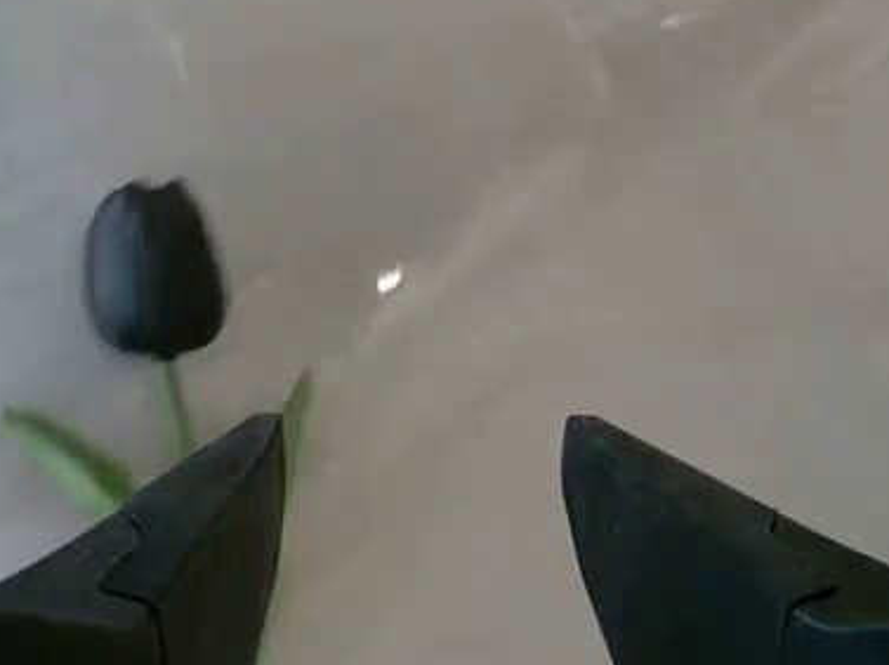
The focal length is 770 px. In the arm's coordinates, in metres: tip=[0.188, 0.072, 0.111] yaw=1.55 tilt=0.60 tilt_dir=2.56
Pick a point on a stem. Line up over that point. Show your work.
Stem: at (182, 430)
Spot straight below the gripper: (257, 446)
Offset right in the picture ≈ -0.022 m
Offset up in the picture ≈ 0.005 m
Picture right, in the arm's axes = (cos(yaw), sin(yaw)) = (cos(1.55), sin(1.55)) = (0.021, 1.000)
Picture up, in the arm's axes = (-sin(yaw), cos(yaw)) = (-1.000, 0.021)
Move = offset right × picture right + offset up × picture up = -0.022 × (0.021, 1.000) + 0.005 × (-1.000, 0.021) = (-0.005, -0.022) m
Goal = tip + move = (0.188, 0.072) + (-0.005, -0.022) = (0.183, 0.050) m
Length of the move = √((-0.005)² + (-0.022)²) = 0.023 m
Lined up before moving (within 0.02 m)? 0.023 ≥ 0.02, so no
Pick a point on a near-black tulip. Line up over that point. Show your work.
Near-black tulip: at (156, 295)
Spot straight below the gripper: (257, 446)
Offset right in the picture ≈ -0.032 m
Offset up in the picture ≈ 0.037 m
Picture right, in the arm's axes = (cos(yaw), sin(yaw)) = (cos(1.55), sin(1.55)) = (0.021, 1.000)
Picture up, in the arm's axes = (-sin(yaw), cos(yaw)) = (-1.000, 0.021)
Move = offset right × picture right + offset up × picture up = -0.032 × (0.021, 1.000) + 0.037 × (-1.000, 0.021) = (-0.038, -0.031) m
Goal = tip + move = (0.188, 0.072) + (-0.038, -0.031) = (0.150, 0.041) m
Length of the move = √((-0.038)² + (-0.031)²) = 0.049 m
Lined up before moving (within 0.02 m)? 0.049 ≥ 0.02, so no
